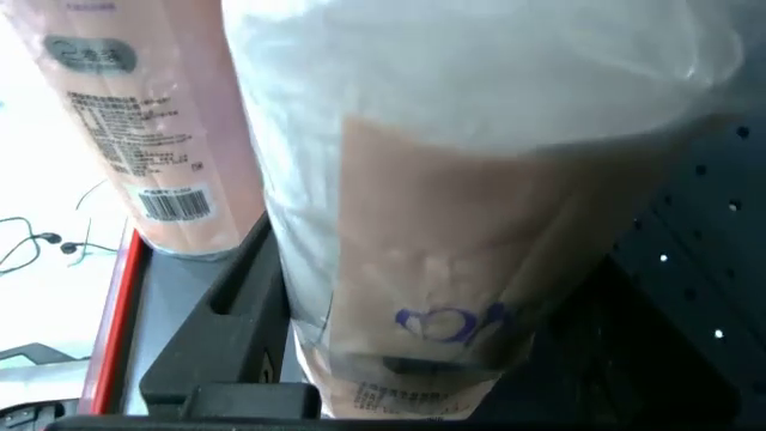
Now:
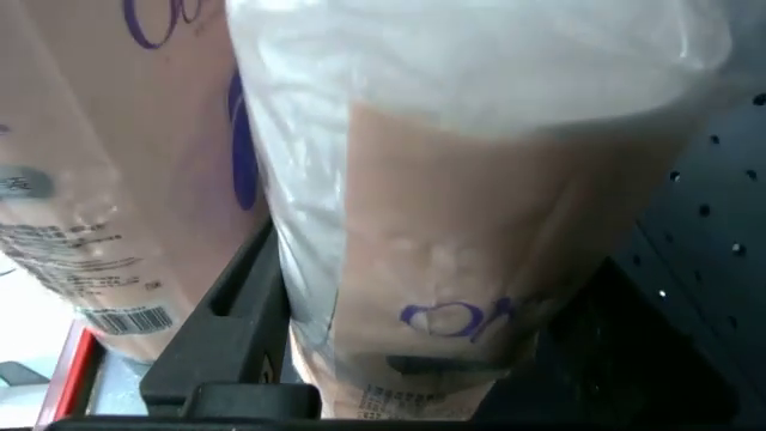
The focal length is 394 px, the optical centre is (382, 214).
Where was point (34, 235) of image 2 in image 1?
[117, 107]
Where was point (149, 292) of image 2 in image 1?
[194, 173]
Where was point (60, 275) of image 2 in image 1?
[129, 151]
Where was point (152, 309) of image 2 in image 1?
[195, 192]
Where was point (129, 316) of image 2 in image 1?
[178, 198]
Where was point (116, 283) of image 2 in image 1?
[171, 160]
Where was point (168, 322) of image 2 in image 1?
[207, 209]
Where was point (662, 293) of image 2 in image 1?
hidden
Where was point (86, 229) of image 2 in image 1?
[152, 105]
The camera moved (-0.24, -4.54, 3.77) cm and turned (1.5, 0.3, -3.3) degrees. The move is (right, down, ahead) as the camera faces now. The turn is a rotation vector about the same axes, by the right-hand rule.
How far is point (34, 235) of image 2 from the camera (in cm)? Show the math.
Match in image 1: (117, 107)
Lens distortion: small
Without the rotation = (117, 107) rotated by (-1.5, -0.3, 3.3) degrees = (122, 103)
Disparity in y = 103 - 235 = -132 px
Pixels from centre = 103 - 214 = -111 px
Depth = (focal length * move down - pixels from centre * move ahead) / disparity = (394 * (-4.54) - (-111) * 3.77) / (-132) = (-1788.76 - (-418.47)) / (-132) = -1370.29 / (-132) = 10.4 cm
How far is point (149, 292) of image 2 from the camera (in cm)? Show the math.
Match in image 1: (194, 173)
Lens distortion: small
Without the rotation = (194, 173) rotated by (-1.5, -0.3, 3.3) degrees = (194, 173)
Disparity in y = 173 - 292 = -119 px
Pixels from centre = 173 - 214 = -41 px
Depth = (focal length * move down - pixels from centre * move ahead) / disparity = (394 * (-4.54) - (-41) * 3.77) / (-119) = (-1788.76 - (-154.57)) / (-119) = -1634.19 / (-119) = 13.7 cm
